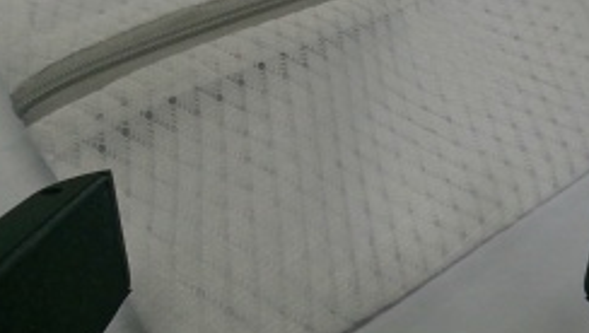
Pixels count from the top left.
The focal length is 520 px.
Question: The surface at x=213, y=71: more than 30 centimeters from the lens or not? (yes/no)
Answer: no

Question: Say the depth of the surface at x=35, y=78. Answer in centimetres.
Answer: 13.9 centimeters

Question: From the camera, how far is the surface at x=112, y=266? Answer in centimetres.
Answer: 8.8 centimeters

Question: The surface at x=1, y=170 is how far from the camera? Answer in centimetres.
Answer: 13.1 centimeters

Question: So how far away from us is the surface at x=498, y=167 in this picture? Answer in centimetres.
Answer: 13.8 centimeters

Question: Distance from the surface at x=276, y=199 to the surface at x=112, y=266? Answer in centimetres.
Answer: 5.0 centimeters

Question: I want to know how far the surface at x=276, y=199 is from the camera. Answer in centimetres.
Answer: 13.0 centimeters

